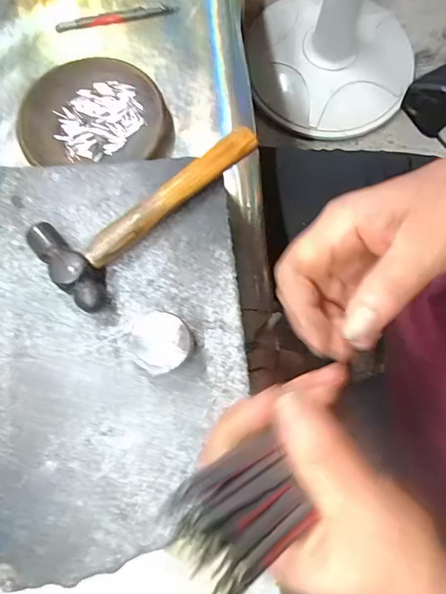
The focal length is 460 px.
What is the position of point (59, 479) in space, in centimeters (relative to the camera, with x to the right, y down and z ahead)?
(-9.1, 10.1, 26.4)

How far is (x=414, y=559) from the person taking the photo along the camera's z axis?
179 mm

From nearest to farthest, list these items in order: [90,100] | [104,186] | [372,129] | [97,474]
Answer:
[97,474], [104,186], [90,100], [372,129]

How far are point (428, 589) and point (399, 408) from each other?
0.593 ft

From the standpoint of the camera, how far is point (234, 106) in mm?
381

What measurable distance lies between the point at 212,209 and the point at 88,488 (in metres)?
0.179

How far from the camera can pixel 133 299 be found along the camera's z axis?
0.285 metres

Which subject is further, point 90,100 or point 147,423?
point 90,100

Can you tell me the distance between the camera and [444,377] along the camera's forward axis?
1.030ft

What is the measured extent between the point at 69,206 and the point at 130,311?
82 mm

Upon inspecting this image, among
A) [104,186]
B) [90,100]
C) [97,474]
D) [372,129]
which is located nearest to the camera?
[97,474]

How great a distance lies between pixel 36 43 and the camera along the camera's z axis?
0.397 m

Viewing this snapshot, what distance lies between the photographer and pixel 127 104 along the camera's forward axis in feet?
1.217

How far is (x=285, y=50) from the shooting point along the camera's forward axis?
934 millimetres

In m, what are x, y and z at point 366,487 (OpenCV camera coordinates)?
(0.056, 0.073, 0.180)

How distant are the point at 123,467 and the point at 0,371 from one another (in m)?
0.092

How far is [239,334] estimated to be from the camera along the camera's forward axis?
278 mm

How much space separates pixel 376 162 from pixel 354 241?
1.077ft

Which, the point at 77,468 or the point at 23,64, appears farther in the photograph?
the point at 23,64

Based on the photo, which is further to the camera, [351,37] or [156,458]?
[351,37]

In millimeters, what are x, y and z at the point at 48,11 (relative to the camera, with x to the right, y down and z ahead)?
(-155, -254, 398)

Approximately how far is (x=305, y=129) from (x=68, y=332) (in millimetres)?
796

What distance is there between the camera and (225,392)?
10.69 inches
